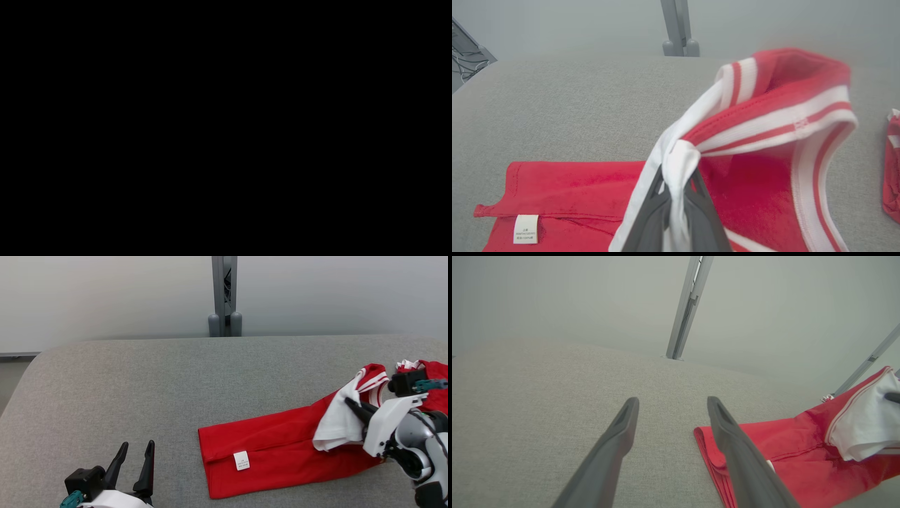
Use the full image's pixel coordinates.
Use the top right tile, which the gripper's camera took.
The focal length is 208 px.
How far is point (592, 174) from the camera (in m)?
0.26
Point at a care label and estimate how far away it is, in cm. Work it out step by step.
Pixel: (526, 229)
Endpoints: (525, 244), (526, 215)
Size in pixels = √((526 − 525)² + (244 − 215)²) = 29 px
Physical size ≈ 3.1 cm
Depth = focal length × physical size / size in pixels = 208 × 3.1 / 29 = 22.2 cm
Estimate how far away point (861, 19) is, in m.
0.47
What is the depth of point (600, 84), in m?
0.38
